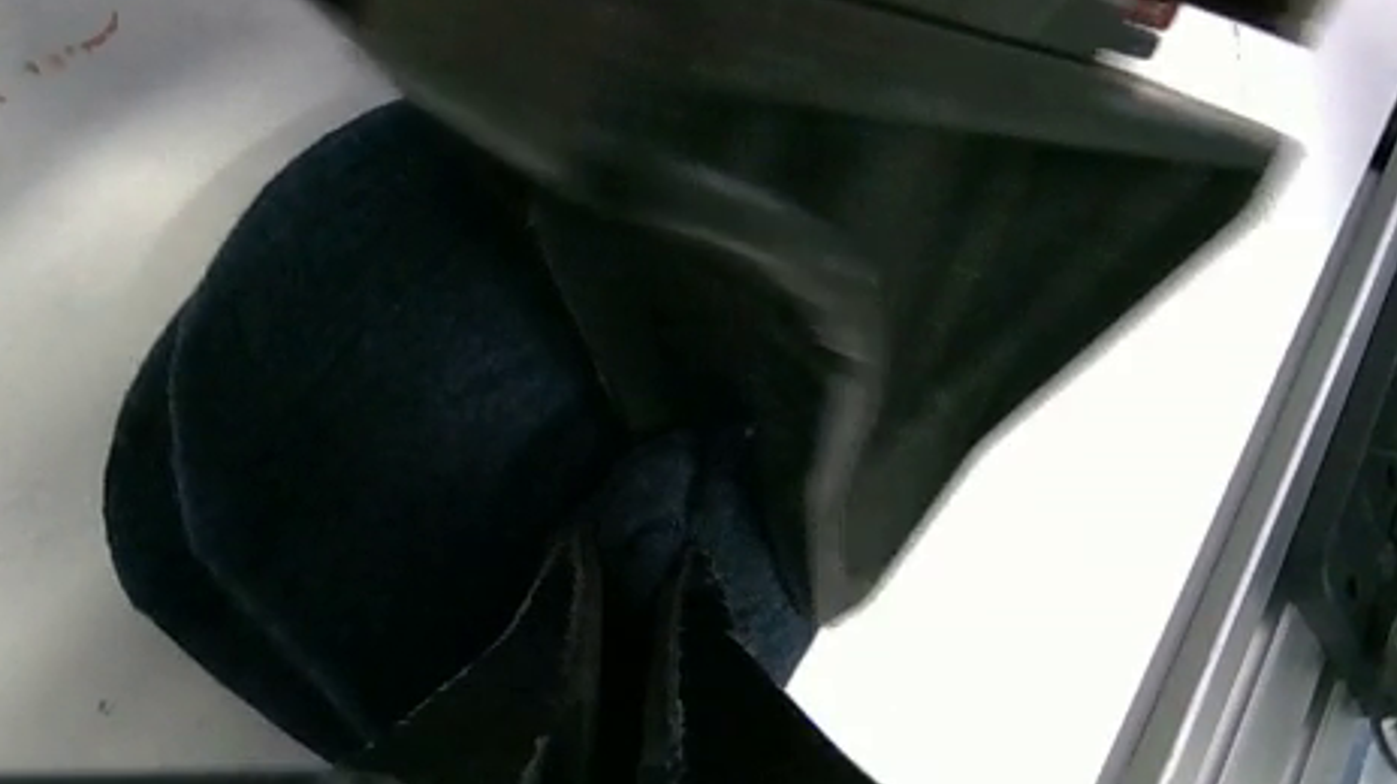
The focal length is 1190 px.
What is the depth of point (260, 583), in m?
0.14
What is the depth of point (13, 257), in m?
0.14
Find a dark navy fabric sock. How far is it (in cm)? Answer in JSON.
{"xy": [366, 435], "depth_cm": 14.8}
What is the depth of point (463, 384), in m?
0.15
